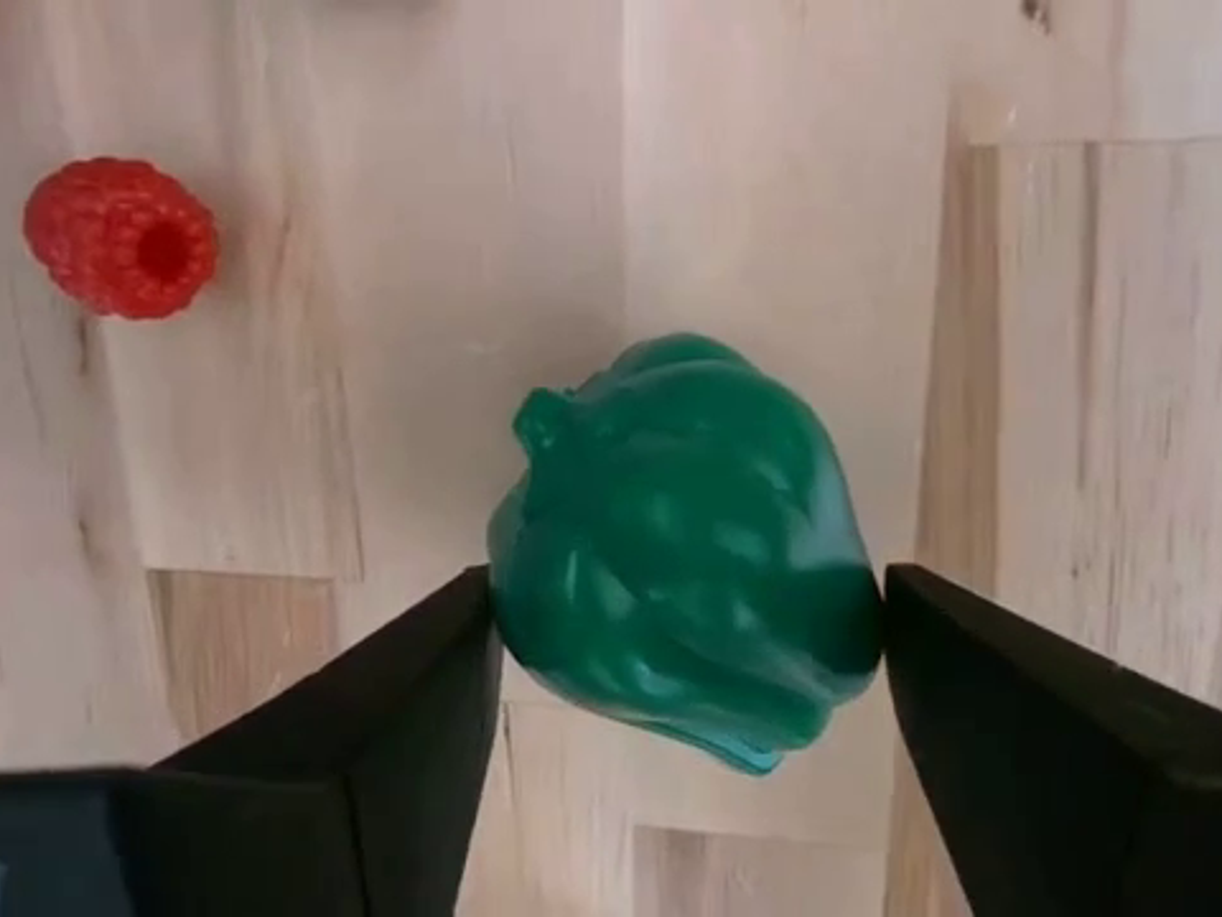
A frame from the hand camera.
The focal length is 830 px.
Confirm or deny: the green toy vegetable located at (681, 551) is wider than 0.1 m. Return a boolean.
false
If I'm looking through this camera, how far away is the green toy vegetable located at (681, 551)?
The green toy vegetable located at (681, 551) sits about 3.5 in away.
